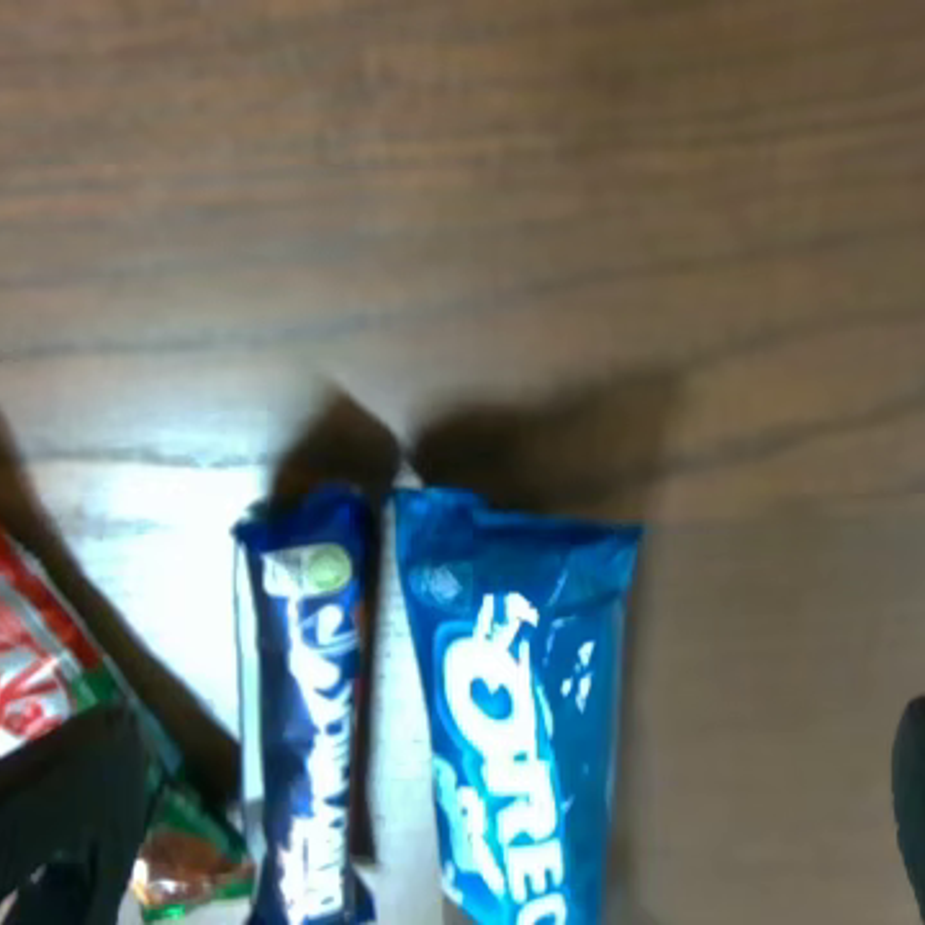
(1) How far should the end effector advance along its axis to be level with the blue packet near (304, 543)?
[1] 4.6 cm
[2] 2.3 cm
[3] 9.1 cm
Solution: [3] 9.1 cm
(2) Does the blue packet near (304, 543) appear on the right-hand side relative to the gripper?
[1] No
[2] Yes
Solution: [1] No
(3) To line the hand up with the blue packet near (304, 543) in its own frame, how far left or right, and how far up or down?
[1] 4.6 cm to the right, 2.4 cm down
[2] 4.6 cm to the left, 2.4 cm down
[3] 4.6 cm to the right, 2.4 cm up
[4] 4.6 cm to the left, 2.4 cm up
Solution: [2] 4.6 cm to the left, 2.4 cm down
